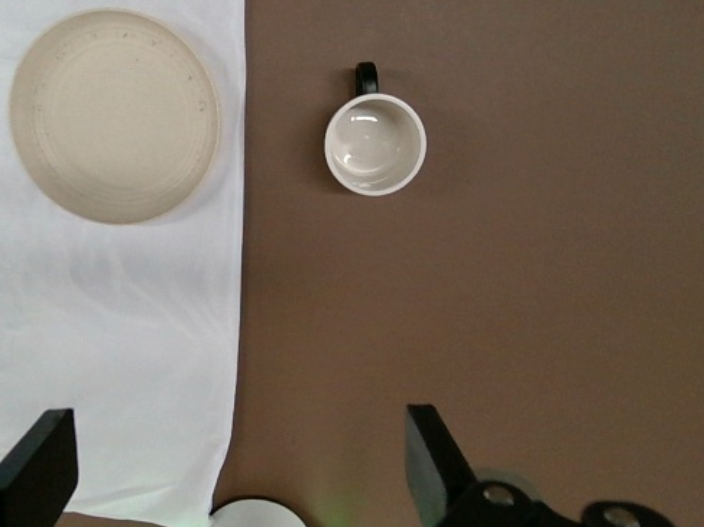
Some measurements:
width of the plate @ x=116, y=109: 22.4 centimetres.
